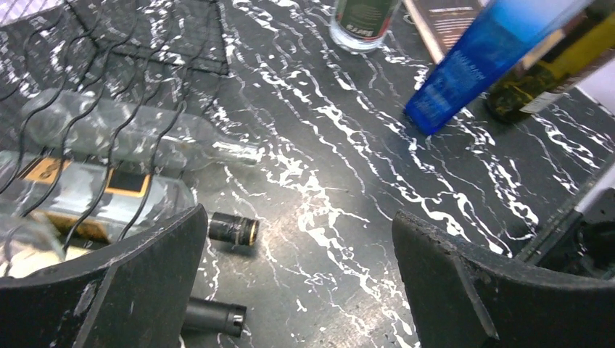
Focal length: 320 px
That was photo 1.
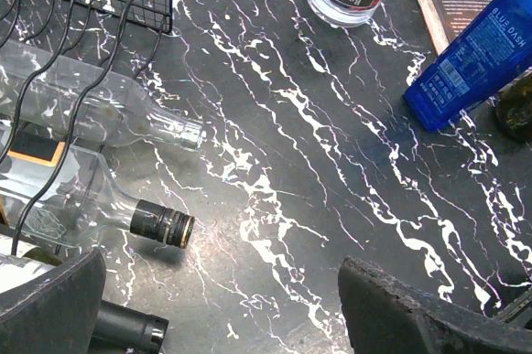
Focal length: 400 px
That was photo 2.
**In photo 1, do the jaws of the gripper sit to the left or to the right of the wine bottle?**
Left.

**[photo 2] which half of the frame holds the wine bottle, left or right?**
Left.

